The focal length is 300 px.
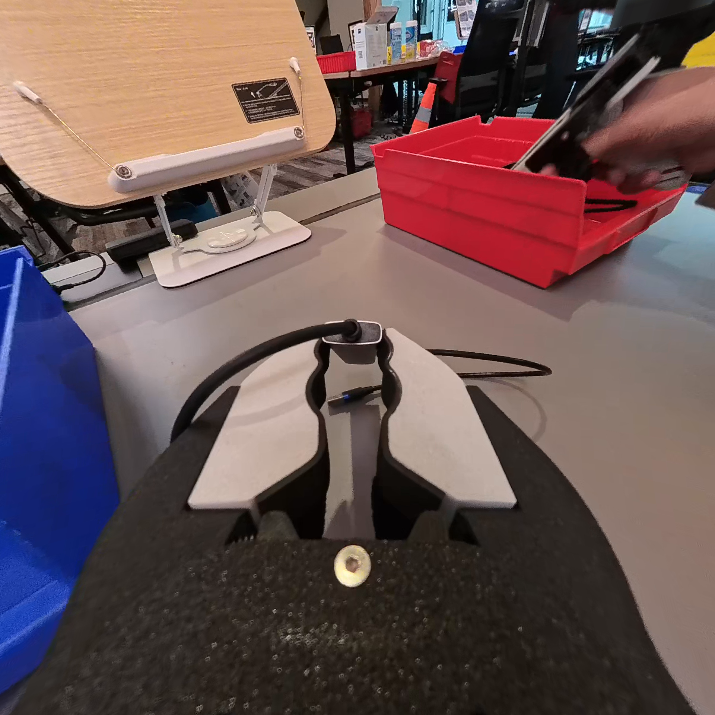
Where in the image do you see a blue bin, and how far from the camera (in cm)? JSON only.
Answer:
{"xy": [46, 425], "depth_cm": 15.2}

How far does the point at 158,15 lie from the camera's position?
0.978ft

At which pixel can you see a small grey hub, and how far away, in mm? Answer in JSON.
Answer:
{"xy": [353, 342], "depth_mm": 119}

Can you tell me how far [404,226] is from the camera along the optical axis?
1.426 ft

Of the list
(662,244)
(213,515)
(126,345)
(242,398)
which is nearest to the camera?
(213,515)

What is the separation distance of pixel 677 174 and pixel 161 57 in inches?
19.47

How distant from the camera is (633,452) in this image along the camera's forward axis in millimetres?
184

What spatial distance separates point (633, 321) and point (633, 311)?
0.016 metres

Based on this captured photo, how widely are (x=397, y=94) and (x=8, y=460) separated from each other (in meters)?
6.109

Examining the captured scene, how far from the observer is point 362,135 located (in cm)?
443.8

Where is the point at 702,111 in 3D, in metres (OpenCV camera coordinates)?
(0.246, -0.175, 0.213)

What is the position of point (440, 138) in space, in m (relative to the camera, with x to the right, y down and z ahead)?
(0.126, -0.331, 0.454)

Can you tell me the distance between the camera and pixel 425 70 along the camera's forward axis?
2.503 metres

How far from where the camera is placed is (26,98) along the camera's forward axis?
259 mm

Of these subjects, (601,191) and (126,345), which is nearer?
(126,345)

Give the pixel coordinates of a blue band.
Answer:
[350,397]

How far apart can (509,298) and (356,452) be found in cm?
22.2

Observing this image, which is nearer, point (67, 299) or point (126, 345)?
point (126, 345)

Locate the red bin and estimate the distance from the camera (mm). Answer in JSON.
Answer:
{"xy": [483, 216], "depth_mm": 314}

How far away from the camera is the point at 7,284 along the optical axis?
0.262m

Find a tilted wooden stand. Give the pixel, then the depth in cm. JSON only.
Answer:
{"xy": [155, 97], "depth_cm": 30.2}

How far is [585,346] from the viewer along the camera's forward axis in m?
0.249
